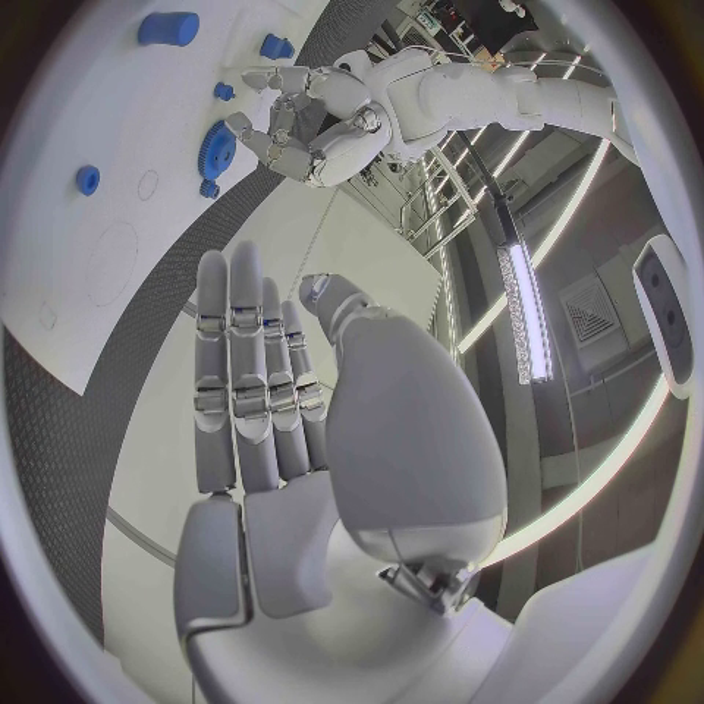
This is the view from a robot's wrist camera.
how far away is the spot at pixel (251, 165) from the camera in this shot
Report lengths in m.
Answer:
0.263 m
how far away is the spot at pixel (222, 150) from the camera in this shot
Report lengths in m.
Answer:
0.149 m
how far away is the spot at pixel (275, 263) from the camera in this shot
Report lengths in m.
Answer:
1.043 m
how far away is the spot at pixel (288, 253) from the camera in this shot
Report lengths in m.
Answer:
1.064 m
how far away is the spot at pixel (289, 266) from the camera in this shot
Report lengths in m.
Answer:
1.079 m
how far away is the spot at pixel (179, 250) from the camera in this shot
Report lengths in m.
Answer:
0.197 m
